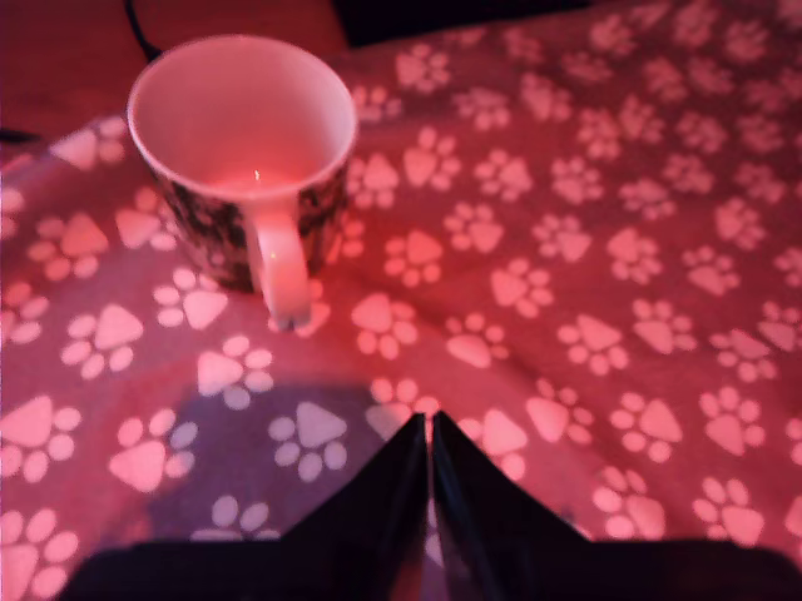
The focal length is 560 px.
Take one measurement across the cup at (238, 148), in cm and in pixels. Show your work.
Actual size ≈ 10.1 cm
Endpoints: (198, 266), (276, 40)
Apparent size = sqrt((276 - 198)^2 + (266 - 40)^2) = 239 px
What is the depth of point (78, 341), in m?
0.240
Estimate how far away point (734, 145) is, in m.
0.362
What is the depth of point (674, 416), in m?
0.267
